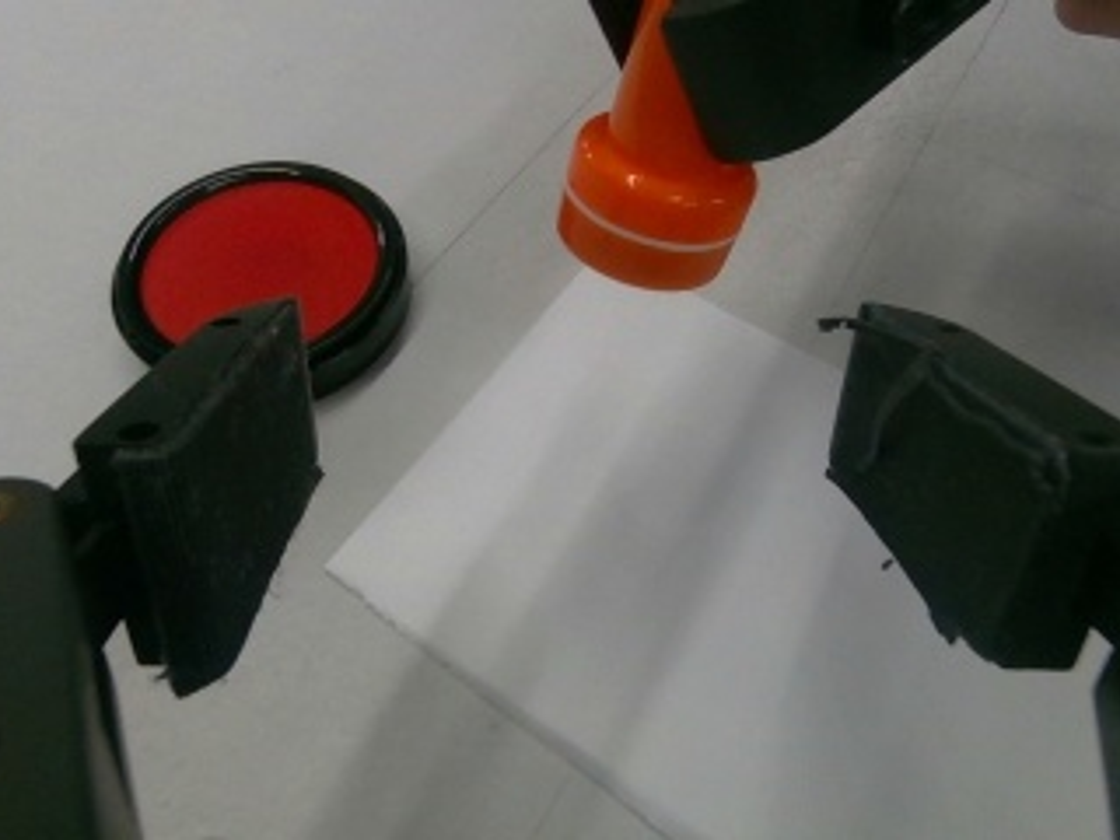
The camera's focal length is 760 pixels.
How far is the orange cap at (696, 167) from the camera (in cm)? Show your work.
True size ≈ 2.3 cm
Opposite edges: (595, 117), (752, 195)
Size in the image = sqrt((752 - 595)^2 + (195 - 117)^2) = 175 px
Distance from the camera = focal length * true size / size in the image = 760 * 2.3 / 175 = 10.0 cm
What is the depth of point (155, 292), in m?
0.17
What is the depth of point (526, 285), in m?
0.20
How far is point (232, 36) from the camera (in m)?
0.25
